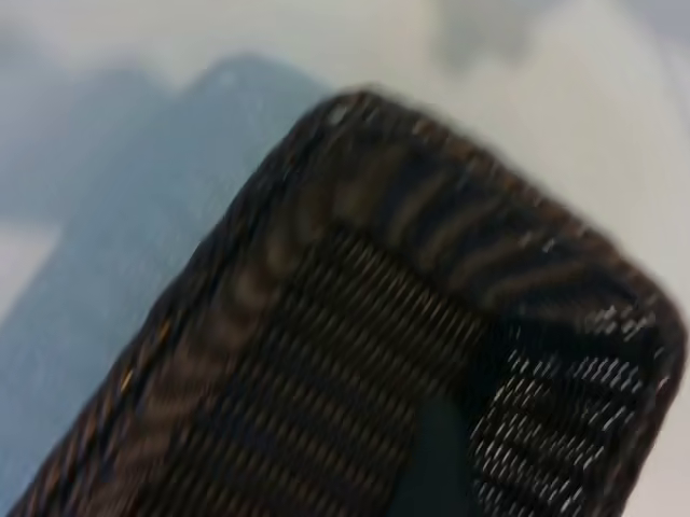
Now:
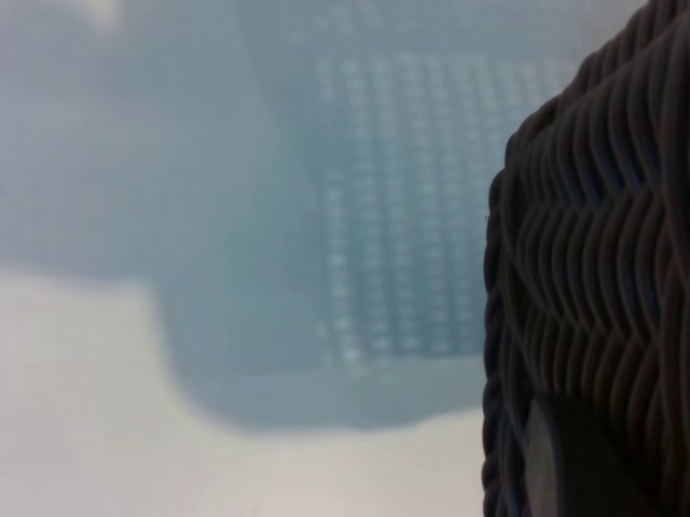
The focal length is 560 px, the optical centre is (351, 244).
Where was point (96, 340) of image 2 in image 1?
out of view
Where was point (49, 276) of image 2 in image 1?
out of view
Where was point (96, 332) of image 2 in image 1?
out of view
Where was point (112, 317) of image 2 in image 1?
out of view
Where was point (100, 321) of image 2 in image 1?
out of view
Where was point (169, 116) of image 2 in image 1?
out of view
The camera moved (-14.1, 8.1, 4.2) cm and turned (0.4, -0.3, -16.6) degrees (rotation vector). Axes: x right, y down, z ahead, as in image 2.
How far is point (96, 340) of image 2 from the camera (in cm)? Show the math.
In image 1: out of view, so can't triangulate
Depth ~ 18.2 cm
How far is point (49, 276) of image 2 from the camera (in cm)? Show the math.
In image 1: out of view, so can't triangulate
Depth ~ 17.9 cm
